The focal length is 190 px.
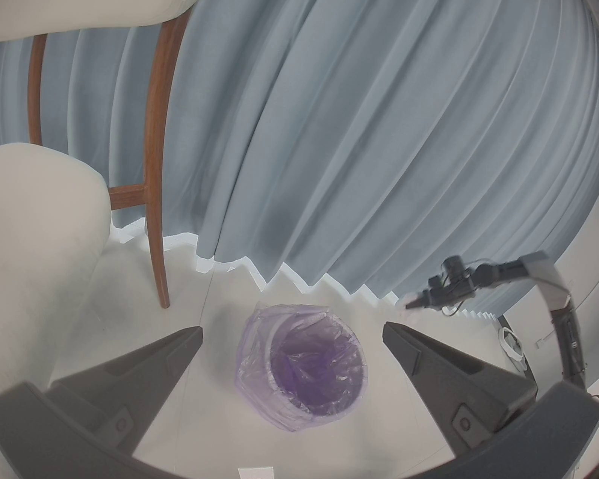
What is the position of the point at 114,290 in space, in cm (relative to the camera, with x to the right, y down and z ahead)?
(-53.0, 15.5, 41.4)

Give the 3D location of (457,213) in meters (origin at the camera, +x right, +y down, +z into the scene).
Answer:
(0.606, -0.092, 0.624)

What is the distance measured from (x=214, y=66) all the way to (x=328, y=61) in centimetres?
26.2

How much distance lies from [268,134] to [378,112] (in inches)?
12.70

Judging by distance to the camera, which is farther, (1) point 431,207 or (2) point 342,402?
(1) point 431,207

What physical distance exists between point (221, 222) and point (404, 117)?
598 mm

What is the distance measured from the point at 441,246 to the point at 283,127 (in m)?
0.851

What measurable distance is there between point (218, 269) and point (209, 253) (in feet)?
0.260

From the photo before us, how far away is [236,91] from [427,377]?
0.561 meters

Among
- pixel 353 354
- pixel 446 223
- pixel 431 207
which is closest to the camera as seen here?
pixel 353 354

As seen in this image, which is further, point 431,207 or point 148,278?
point 431,207

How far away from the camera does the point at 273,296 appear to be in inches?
27.47

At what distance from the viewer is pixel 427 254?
73.3cm

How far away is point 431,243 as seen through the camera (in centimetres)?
70.9

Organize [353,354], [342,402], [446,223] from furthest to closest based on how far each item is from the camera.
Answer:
[446,223], [353,354], [342,402]

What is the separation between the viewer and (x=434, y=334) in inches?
37.11

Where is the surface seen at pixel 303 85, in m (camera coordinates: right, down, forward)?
(0.013, -0.336, 0.352)

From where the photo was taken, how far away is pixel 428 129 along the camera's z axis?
0.413 m

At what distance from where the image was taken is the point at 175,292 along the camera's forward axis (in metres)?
0.523

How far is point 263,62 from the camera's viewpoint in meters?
0.294

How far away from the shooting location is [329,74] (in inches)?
15.10

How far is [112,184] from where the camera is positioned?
1.355 ft

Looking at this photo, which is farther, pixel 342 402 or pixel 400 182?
pixel 400 182
